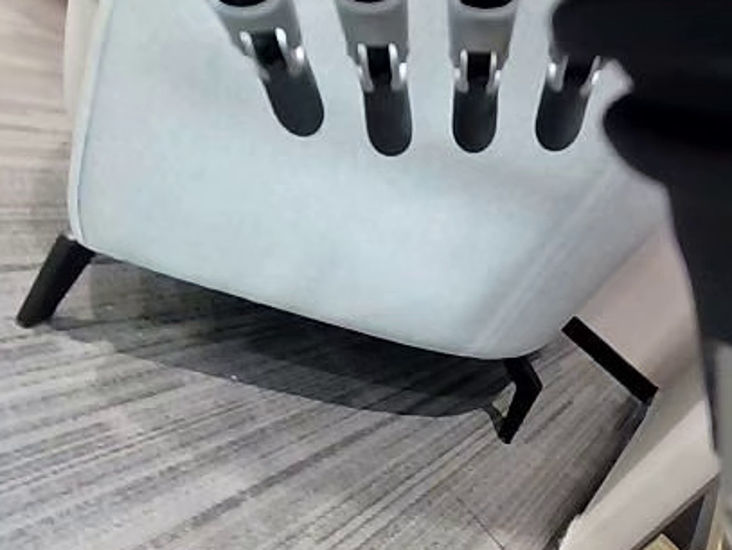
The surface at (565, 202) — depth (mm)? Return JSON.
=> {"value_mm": 532}
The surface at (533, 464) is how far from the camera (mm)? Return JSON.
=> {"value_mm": 764}
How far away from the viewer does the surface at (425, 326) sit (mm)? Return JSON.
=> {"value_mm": 599}
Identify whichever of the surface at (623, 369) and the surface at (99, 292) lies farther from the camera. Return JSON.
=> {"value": "surface at (623, 369)"}
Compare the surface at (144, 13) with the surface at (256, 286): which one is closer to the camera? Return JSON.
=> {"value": "surface at (144, 13)"}
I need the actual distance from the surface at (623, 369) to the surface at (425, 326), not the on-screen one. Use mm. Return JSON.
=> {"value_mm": 726}
